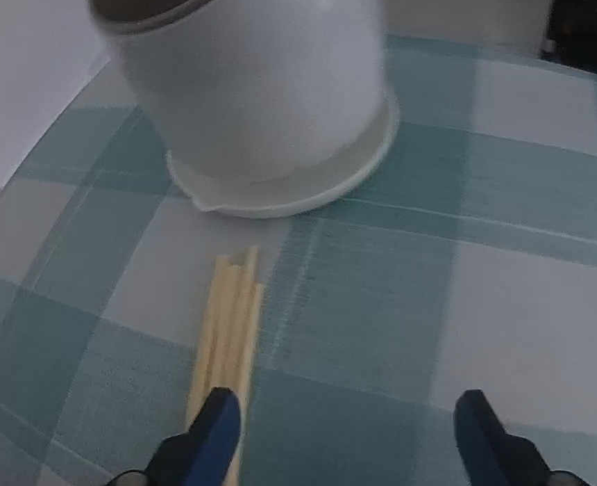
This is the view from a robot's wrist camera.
For the holder at pixel 263,33 versus the cloth at pixel 513,290, closer to the camera is the holder.
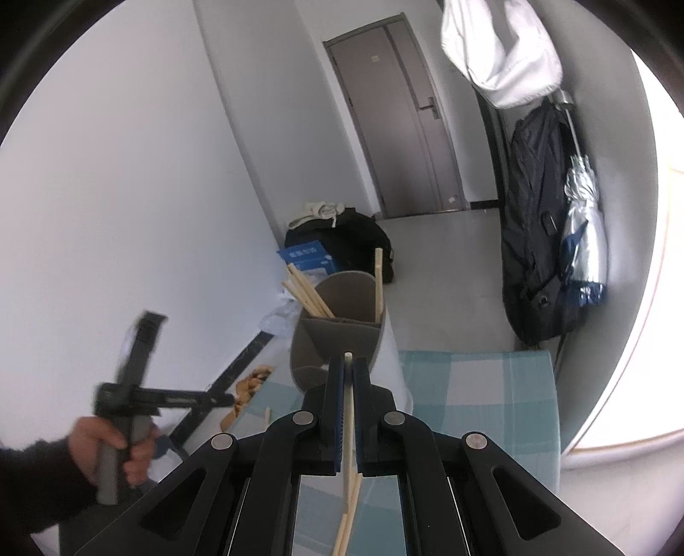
For the spot at 256,208 versus the grey divided utensil holder at pixel 342,329, closer to the camera is the grey divided utensil holder at pixel 342,329.
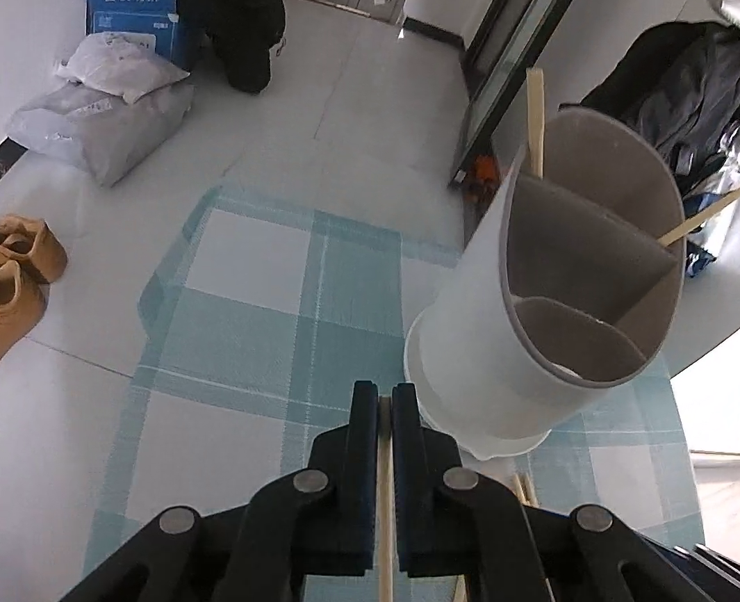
For the spot at 475,143 versus the checked tablecloth at pixel 258,319, closer to the camera is the checked tablecloth at pixel 258,319.
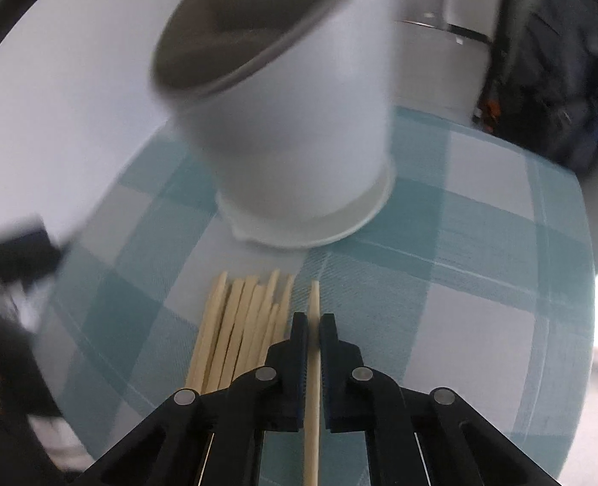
For the single chopstick at pixel 312,406 versus the spot at 249,325, closer to the camera is the single chopstick at pixel 312,406.
